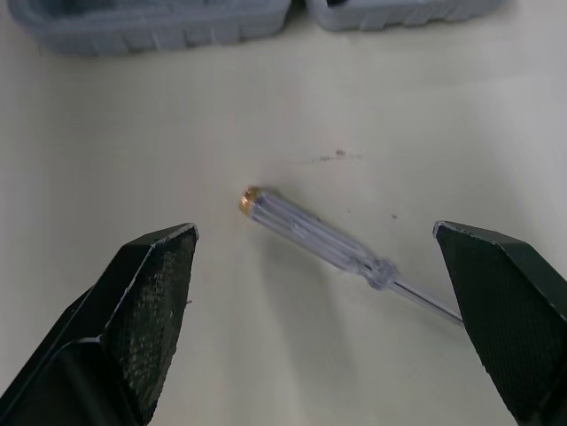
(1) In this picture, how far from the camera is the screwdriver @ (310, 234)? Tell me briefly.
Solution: The screwdriver @ (310, 234) is at a depth of 14.5 centimetres.
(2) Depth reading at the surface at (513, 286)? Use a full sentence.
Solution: By my estimate, the surface at (513, 286) is 6.7 centimetres from the camera.
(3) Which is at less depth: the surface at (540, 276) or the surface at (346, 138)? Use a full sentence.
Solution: Between the surface at (540, 276) and the surface at (346, 138), the one more in the foreground is the surface at (540, 276).
